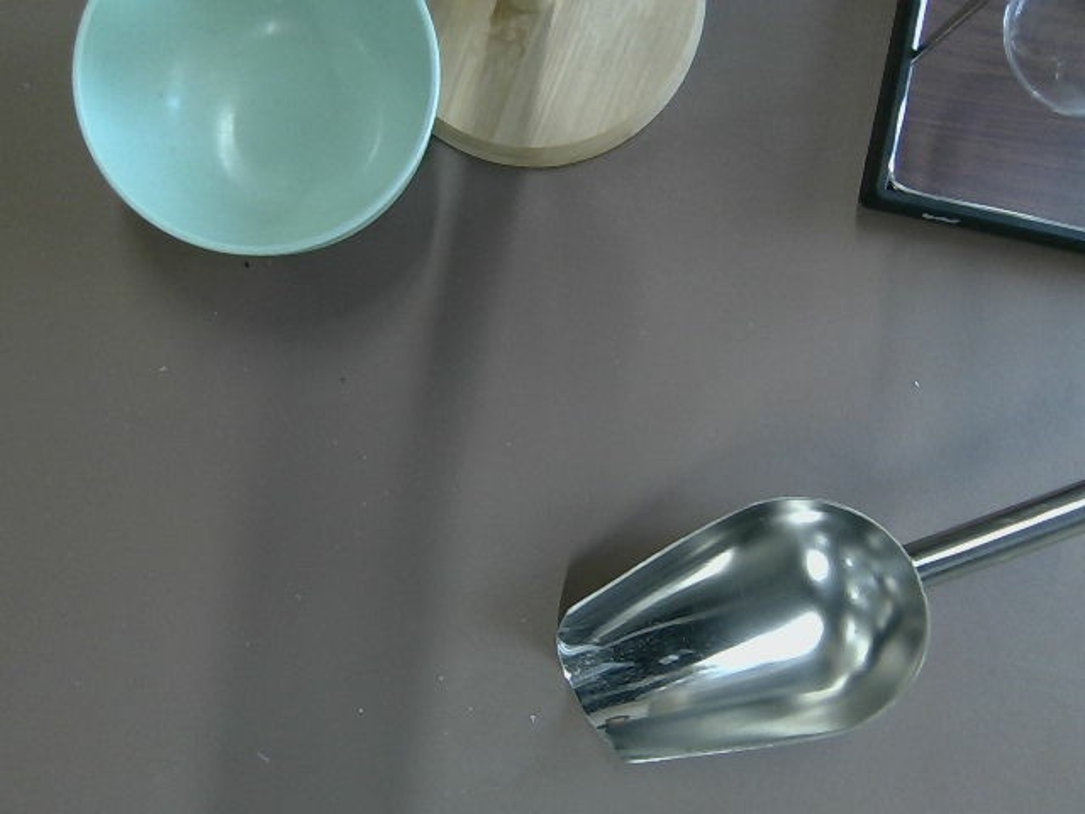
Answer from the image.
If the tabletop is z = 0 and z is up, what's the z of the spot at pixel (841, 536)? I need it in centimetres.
Roughly 3.7 cm
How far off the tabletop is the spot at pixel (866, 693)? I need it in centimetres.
Roughly 3.5 cm
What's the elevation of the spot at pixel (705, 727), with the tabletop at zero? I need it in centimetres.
Roughly 1.6 cm
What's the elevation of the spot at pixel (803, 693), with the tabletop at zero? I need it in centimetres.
Roughly 2.5 cm
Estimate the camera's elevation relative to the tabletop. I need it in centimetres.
Roughly 34.6 cm
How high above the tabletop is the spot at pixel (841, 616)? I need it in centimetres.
Roughly 2.9 cm
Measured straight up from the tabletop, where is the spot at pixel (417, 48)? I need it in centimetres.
Roughly 4.2 cm
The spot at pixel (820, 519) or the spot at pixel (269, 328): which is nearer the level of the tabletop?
The spot at pixel (269, 328)
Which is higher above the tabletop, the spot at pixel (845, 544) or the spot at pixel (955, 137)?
The spot at pixel (845, 544)
